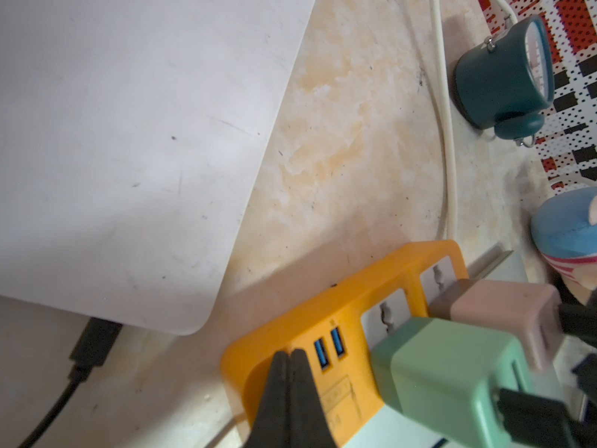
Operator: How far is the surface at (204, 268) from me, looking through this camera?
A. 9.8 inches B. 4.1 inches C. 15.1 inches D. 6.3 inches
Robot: B
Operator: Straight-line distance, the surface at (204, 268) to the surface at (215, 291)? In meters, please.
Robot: 0.010 meters
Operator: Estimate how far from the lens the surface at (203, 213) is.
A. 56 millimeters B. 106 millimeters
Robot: B
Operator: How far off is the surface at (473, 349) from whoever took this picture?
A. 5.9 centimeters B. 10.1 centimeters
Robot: B
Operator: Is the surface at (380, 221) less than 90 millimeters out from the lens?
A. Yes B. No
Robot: B
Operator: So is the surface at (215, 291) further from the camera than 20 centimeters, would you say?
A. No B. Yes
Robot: A
